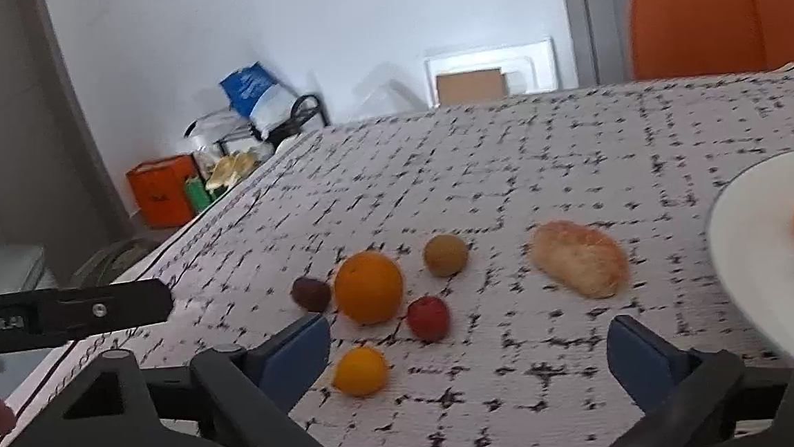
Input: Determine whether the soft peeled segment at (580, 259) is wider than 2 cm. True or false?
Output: True.
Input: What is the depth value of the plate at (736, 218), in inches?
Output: 9.6 in or so.
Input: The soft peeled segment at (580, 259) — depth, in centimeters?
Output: The soft peeled segment at (580, 259) sits about 27.6 cm away.
